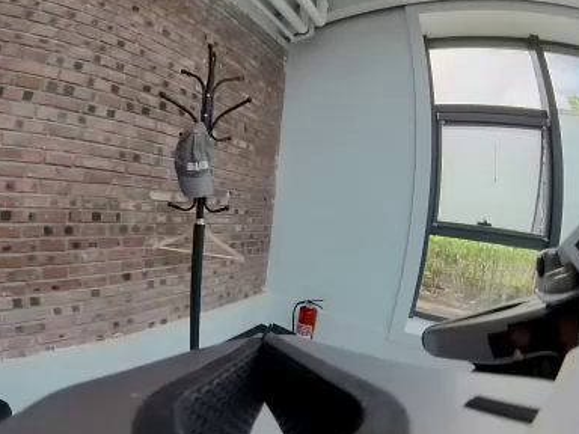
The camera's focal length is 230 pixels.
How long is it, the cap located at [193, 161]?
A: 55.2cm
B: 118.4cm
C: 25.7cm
C

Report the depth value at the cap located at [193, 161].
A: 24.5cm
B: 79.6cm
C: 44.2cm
B

